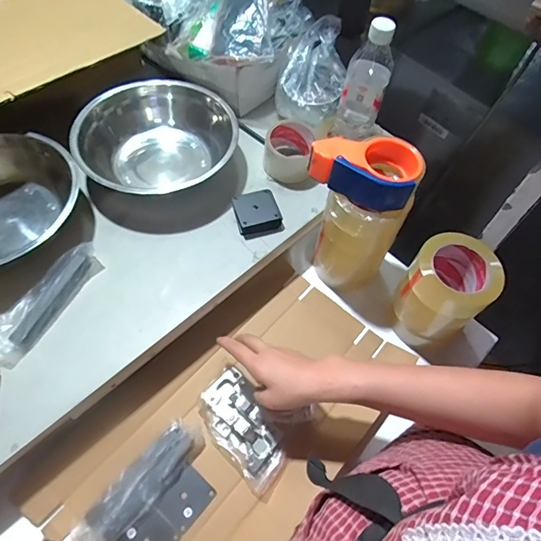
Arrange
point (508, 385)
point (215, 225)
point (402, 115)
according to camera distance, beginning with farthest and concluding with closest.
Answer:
point (402, 115)
point (215, 225)
point (508, 385)

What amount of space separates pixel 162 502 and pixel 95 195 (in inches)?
17.92

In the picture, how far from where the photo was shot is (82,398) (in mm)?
513

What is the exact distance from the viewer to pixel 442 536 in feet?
0.772

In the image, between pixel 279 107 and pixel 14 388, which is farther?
pixel 279 107

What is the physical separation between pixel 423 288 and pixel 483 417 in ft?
0.664

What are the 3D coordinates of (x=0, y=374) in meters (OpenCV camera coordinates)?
(-0.333, 0.129, 0.515)

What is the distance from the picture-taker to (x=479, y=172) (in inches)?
33.58

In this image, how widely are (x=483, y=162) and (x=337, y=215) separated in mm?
444

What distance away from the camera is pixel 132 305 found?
56.2cm

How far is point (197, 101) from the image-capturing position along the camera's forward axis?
0.688m

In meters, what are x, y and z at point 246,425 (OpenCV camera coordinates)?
(-0.033, 0.210, 0.558)

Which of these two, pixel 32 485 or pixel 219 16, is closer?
pixel 32 485

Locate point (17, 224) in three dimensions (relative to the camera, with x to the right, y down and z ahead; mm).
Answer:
(-392, -71, 645)

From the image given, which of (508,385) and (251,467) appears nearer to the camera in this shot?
(508,385)

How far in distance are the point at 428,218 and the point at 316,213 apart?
556 mm

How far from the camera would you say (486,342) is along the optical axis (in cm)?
67.1

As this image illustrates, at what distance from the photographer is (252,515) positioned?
525 millimetres

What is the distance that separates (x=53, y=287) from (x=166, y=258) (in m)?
0.152

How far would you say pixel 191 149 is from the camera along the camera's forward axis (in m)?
0.719

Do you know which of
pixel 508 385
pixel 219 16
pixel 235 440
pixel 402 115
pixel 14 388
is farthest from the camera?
pixel 402 115

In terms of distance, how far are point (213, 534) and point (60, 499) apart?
202 mm

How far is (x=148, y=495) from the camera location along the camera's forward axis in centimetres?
51.1
